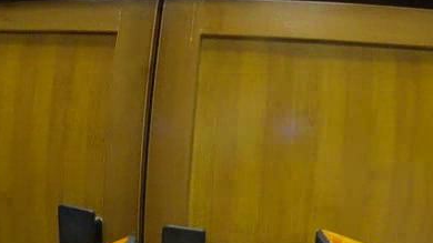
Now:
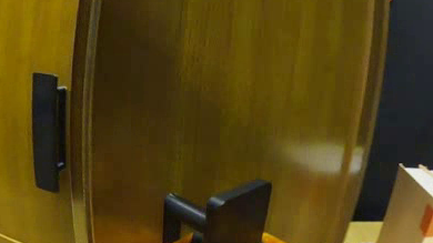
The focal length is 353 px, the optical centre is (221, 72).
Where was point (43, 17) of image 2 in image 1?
[62, 122]
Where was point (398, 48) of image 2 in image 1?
hidden
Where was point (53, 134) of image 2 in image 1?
out of view
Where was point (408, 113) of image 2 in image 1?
out of view
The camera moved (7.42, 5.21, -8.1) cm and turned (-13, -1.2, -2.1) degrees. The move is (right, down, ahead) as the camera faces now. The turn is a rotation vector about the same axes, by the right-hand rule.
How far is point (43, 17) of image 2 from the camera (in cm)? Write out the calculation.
Match in image 1: (62, 122)
Lens distortion: too large to triangulate
Depth ≈ 37.1 cm
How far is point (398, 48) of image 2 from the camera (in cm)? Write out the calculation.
Match in image 1: hidden, so can't triangulate
Depth ≈ 84.3 cm
